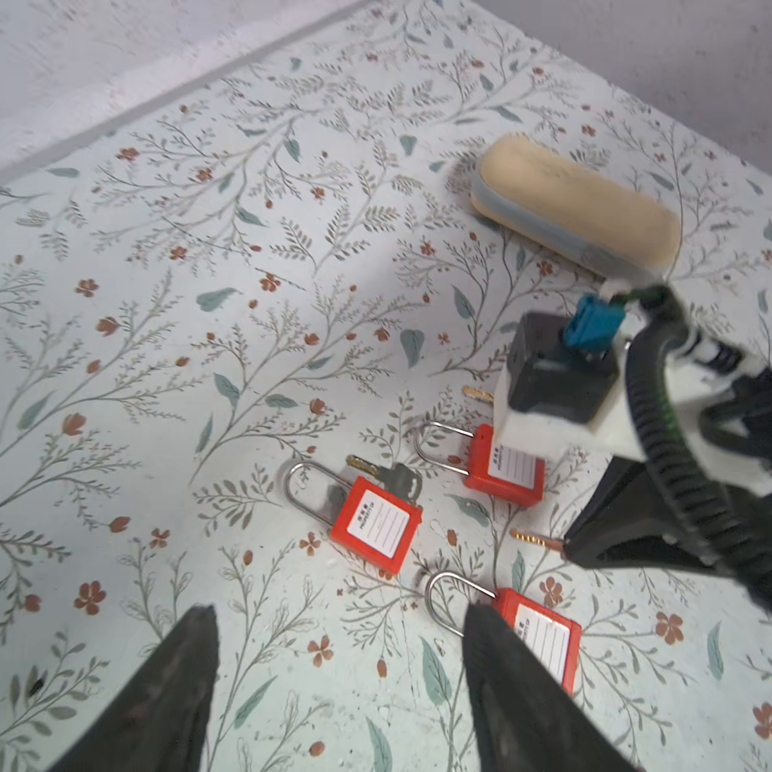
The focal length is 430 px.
Query: Would nudging the key located at (400, 480) a little to the right in the camera's view make the gap between the key located at (400, 480) and the gripper larger or smaller?
Result: larger
Query: If the robot grabbed at the view's centre and missed the padlock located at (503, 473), on which side of the padlock did that attempt land, left or right?
Result: left
